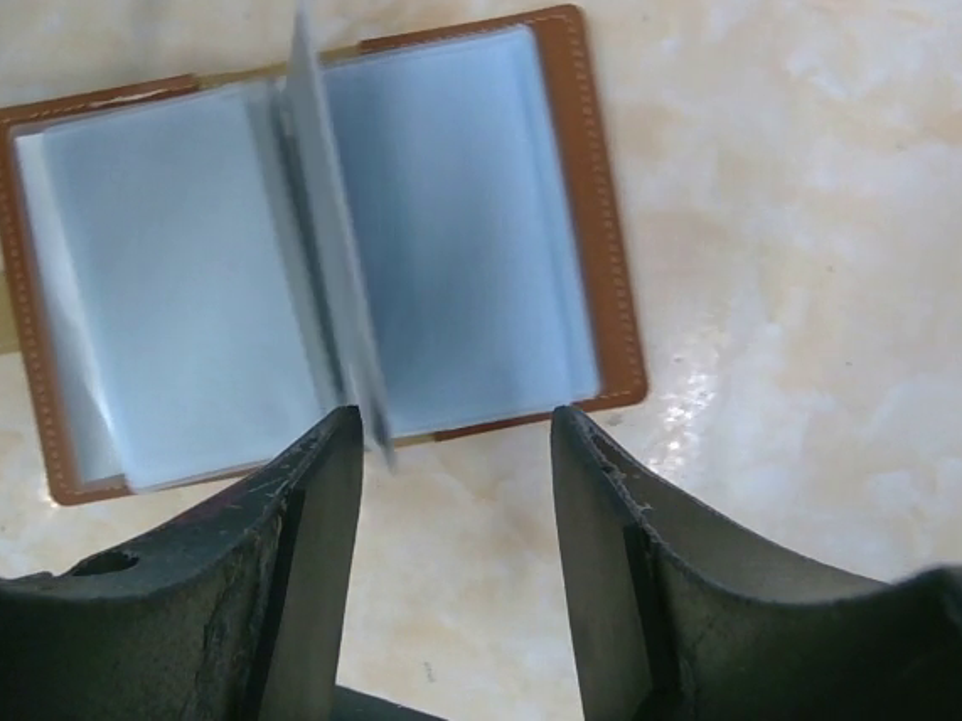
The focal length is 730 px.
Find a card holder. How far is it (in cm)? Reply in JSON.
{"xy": [324, 123], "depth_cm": 16.3}
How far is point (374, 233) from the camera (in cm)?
18.2
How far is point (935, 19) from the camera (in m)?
0.19
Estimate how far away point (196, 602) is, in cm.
5.8
